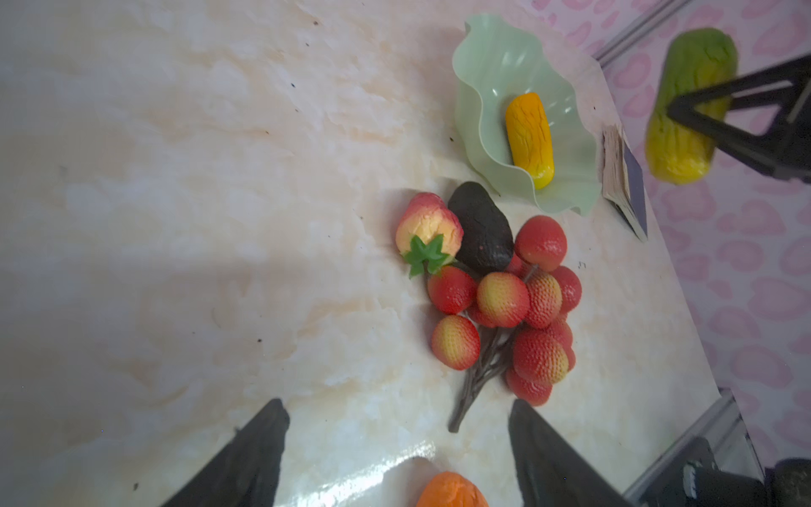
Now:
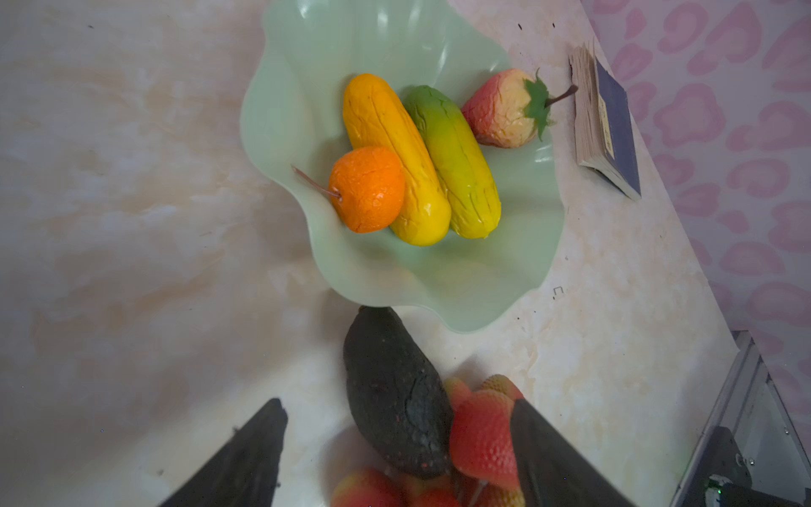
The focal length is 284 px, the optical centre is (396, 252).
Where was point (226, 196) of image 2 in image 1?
[407, 106]
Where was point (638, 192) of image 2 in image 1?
[645, 234]
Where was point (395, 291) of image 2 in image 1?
[509, 166]
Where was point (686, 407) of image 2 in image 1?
[671, 405]
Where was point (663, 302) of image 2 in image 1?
[658, 321]
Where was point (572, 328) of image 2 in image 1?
[589, 294]
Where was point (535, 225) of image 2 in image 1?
[581, 189]
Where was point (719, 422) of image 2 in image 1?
[700, 435]
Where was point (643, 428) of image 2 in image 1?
[636, 395]
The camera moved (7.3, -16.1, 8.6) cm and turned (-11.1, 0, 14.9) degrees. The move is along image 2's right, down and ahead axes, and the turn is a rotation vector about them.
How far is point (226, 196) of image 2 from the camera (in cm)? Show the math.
In image 1: (407, 106)
Lens distortion: small, but non-square pixels can throw off triangulation
Estimated depth ≈ 17.7 cm
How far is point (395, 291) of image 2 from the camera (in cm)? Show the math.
In image 1: (509, 166)
Lens distortion: small
Without the rotation = (509, 166) rotated by (11.1, 0, -14.9) degrees = (484, 72)
Parallax in y = 72 − 291 = -219 px
Pixels from centre = 72 − 252 = -180 px
Depth = (focal length × move down − pixels from centre × move ahead) ÷ parallax = (284 × (-16.1) − (-180) × 8.6) ÷ (-219) = (-4572.4 − (-1548)) ÷ (-219) = -3024.4 ÷ (-219) = 13.8 cm
